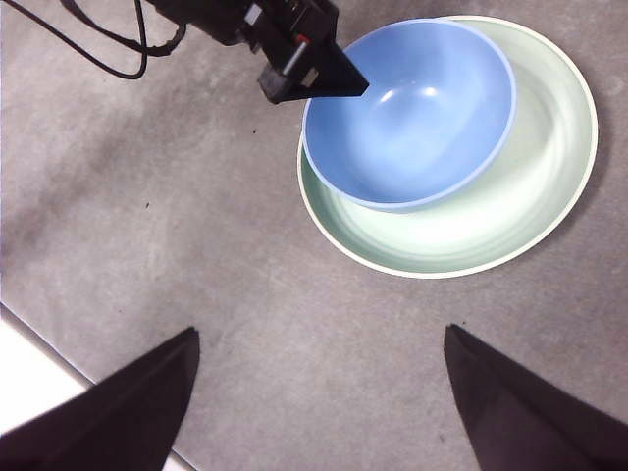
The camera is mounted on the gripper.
1. In a per-half count of items, which half's total, left or right, does the green plate located at column 536, row 186 add to?
right
2. Panning which way, right or left, would be sensible if you want the green plate located at column 536, row 186 centred in the shot?
right
